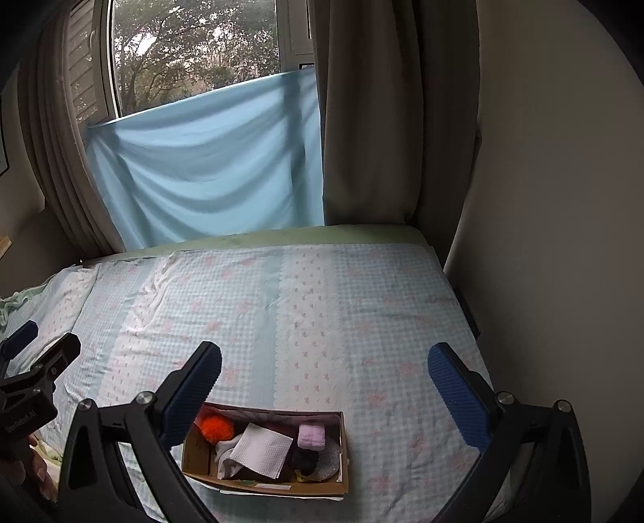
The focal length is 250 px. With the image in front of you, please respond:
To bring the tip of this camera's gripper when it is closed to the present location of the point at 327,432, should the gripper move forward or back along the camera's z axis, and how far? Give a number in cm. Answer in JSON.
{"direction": "forward", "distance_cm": 31.5}

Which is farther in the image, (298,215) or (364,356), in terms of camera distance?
(298,215)

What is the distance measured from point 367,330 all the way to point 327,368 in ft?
0.492

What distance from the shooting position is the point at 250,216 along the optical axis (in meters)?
1.158

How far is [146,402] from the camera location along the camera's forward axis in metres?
0.061

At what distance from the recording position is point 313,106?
82.6 cm

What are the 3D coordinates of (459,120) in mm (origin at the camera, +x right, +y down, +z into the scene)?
(467, -526, 619)

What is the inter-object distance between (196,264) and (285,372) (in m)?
0.553

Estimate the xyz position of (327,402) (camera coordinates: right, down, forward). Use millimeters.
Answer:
(13, 289, 507)

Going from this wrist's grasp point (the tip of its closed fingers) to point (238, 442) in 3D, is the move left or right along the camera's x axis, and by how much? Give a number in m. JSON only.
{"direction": "left", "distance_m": 0.169}

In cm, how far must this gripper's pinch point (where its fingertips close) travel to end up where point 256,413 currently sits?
39.6

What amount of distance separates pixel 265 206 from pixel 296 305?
0.626 metres

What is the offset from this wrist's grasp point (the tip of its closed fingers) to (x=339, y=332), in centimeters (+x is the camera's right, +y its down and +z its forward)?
(4.5, 11.5, 50.9)

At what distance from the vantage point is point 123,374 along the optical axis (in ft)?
1.727

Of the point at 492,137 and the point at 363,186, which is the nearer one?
the point at 492,137

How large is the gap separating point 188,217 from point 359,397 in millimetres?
1144

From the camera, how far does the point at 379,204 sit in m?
0.906

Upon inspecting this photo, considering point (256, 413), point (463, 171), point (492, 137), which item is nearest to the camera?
point (256, 413)

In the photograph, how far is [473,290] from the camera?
819 millimetres

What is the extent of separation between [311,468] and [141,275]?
0.942 meters

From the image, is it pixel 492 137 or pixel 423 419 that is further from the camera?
pixel 492 137

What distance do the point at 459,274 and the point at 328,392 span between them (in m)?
0.746

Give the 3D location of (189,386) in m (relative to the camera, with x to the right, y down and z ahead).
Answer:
(-0.052, 0.044, 0.080)

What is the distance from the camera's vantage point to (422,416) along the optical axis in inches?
17.78

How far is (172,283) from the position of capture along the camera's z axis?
0.787 metres

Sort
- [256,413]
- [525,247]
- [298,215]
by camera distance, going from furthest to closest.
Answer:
1. [298,215]
2. [525,247]
3. [256,413]

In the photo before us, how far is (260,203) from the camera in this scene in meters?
1.118
